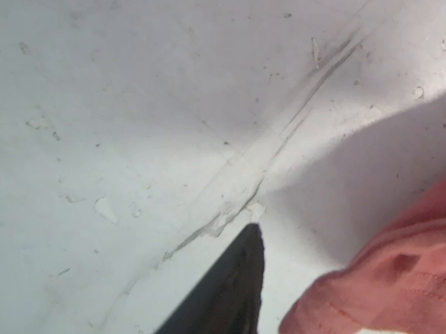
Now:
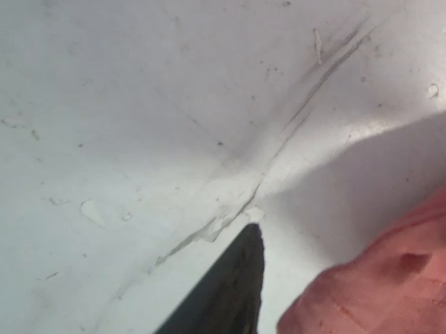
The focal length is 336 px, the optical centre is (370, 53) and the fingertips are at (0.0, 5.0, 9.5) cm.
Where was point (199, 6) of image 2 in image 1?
[210, 18]
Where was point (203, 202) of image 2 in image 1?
[208, 198]
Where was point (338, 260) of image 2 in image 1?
[334, 260]
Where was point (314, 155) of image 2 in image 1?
[312, 153]
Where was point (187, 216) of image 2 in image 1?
[194, 212]
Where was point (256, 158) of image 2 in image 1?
[259, 156]
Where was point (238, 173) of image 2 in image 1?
[242, 170]
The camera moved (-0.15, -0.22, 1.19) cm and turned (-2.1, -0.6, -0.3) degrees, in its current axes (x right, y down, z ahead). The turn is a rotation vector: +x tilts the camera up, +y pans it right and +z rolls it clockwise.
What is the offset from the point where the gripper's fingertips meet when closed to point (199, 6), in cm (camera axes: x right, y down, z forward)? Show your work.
Same point in image 1: (210, 18)
Lens distortion: small
With the camera's turn undone = (210, 18) rotated by (2.1, 0.6, 0.3) degrees = (214, 5)
Shift in x = 214 - 199 = 15 px
Pixels from centre = 214 - 370 = -156 px
Depth = (focal length * move right - pixels from centre * move ahead) / shift = (336 * (-0.15) - (-156) * 1.19) / 15 = (-50.4 - (-185.64)) / 15 = 135.24 / 15 = 9.0 cm
Right of the camera = (x - centre x) * depth / focal length = (199 - 370) * 9.0 / 336 = -4.6 cm
Down from the camera = (y - centre y) * depth / focal length = (6 - 53) * 9.0 / 336 = -1.3 cm
From the fingertips = (right, down, depth) - fingertips = (-4.6, -1.3, 9.0) - (0.0, 5.0, 9.5) = (-4.6, -6.3, -0.5) cm
If I closed now, would that point be between the fingertips? no
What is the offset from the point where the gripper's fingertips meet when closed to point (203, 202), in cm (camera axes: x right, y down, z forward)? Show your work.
Same point in image 1: (208, 198)
Lens distortion: small
With the camera's turn undone = (208, 198) rotated by (2.1, 0.6, 0.3) degrees = (214, 182)
Shift in y = 182 - 202 = -20 px
Pixels from centre = 182 - 53 = 129 px
Depth = (focal length * move down - pixels from centre * move ahead) / shift = (336 * (-0.22) - 129 * 1.19) / (-20) = (-73.92 - 153.51) / (-20) = -227.43 / (-20) = 11.4 cm
Right of the camera ≈ -5.7 cm
Down from the camera ≈ 4.7 cm
From the fingertips = (right, down, depth) - fingertips = (-5.7, 4.7, 11.4) - (0.0, 5.0, 9.5) = (-5.7, -0.3, 1.9) cm
If I closed now, would that point be between the fingertips? no
